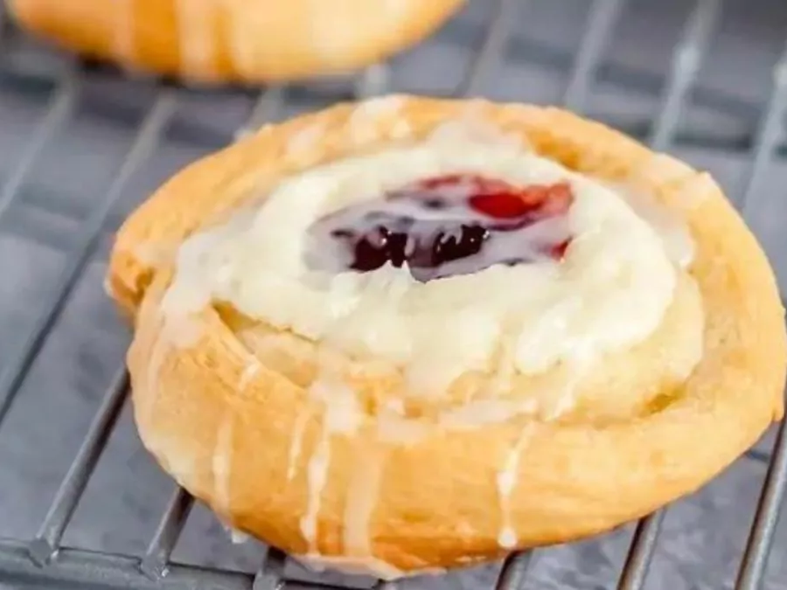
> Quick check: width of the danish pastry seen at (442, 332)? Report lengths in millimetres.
Somewhere near 90 millimetres.
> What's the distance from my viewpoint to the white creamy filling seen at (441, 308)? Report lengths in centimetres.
The camera is 31.4 centimetres from the white creamy filling seen at (441, 308).
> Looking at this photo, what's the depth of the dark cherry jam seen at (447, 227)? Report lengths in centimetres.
I'd say 32.8 centimetres.
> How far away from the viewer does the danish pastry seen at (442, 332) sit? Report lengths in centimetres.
Roughly 31.2 centimetres from the viewpoint.
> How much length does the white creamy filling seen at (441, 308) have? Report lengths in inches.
It's about 2.7 inches long.
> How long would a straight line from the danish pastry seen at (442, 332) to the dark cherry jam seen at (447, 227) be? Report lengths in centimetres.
The distance is about 2.2 centimetres.
